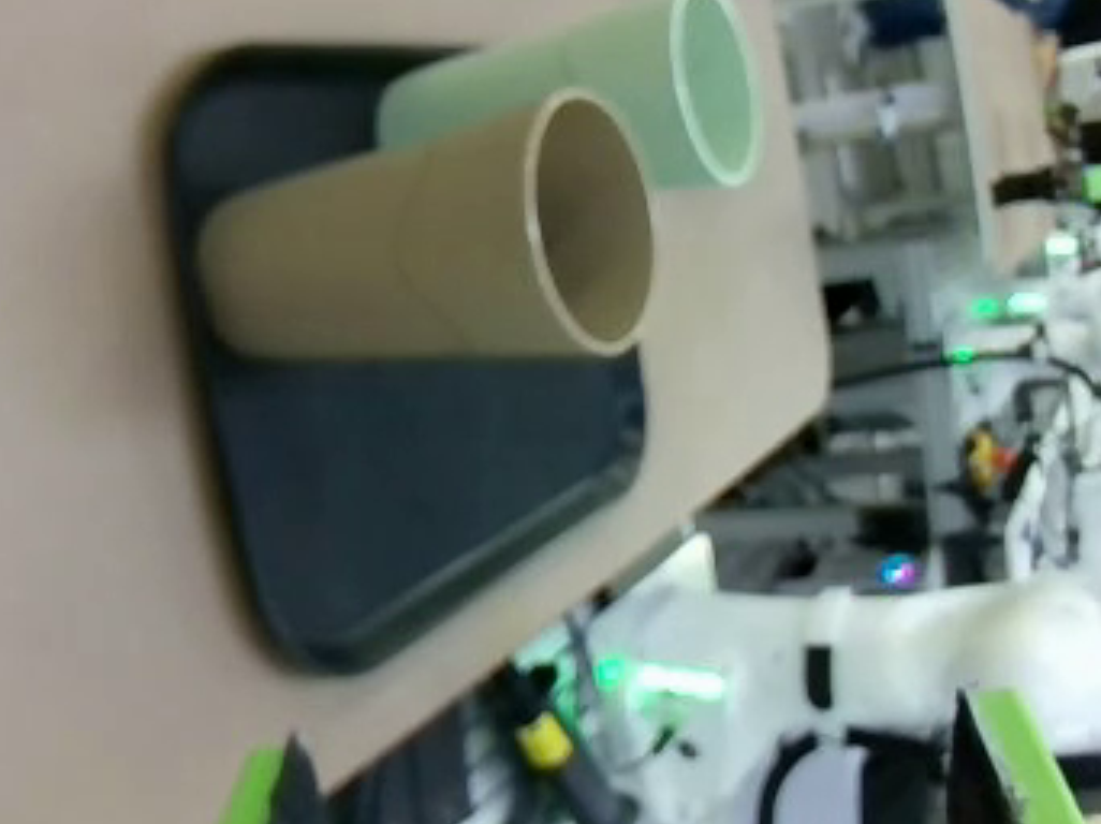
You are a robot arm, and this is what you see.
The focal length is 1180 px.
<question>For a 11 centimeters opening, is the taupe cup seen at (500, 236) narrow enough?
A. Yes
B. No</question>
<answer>A.</answer>
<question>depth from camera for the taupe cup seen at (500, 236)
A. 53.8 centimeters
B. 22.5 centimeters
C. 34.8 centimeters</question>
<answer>C.</answer>
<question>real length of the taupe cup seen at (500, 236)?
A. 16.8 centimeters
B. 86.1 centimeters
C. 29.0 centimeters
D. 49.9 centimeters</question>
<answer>A.</answer>
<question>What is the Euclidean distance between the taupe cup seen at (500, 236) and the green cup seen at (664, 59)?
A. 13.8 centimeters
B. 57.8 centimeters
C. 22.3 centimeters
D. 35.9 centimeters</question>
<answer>A.</answer>
